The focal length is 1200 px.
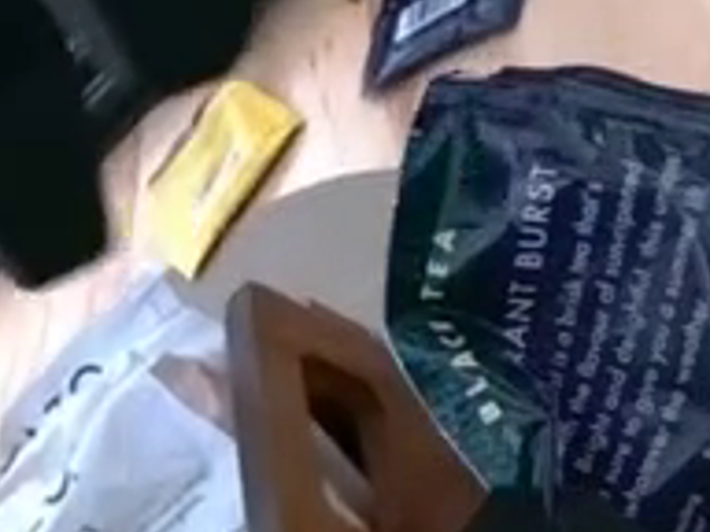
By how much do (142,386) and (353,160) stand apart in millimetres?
170

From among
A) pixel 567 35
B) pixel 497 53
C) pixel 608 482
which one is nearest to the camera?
pixel 608 482

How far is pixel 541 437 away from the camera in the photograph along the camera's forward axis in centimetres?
10.7

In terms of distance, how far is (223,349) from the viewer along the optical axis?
0.708 ft

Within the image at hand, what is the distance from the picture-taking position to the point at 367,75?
371mm

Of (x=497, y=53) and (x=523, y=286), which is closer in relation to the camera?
(x=523, y=286)

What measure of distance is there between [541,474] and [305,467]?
0.316 ft

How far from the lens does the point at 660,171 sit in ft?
0.35

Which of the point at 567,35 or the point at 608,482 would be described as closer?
the point at 608,482

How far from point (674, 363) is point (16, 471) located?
156mm

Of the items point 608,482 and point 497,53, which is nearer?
point 608,482

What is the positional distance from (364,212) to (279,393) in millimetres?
138

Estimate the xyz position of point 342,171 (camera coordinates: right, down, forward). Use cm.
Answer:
(-0.3, -2.8, 36.2)

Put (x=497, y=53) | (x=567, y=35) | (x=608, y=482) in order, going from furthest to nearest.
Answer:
(x=497, y=53)
(x=567, y=35)
(x=608, y=482)

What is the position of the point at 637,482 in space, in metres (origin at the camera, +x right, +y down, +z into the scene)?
(0.026, 0.020, 0.108)

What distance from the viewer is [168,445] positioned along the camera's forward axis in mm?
204

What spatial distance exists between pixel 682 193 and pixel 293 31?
34.3cm

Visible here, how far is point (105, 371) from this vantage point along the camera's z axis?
0.699 feet

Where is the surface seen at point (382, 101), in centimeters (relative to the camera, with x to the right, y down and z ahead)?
(0.9, -4.9, 36.4)

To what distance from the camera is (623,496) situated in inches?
4.27

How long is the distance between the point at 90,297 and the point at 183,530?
0.892 ft

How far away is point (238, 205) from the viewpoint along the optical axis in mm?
405

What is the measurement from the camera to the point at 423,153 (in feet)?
0.38
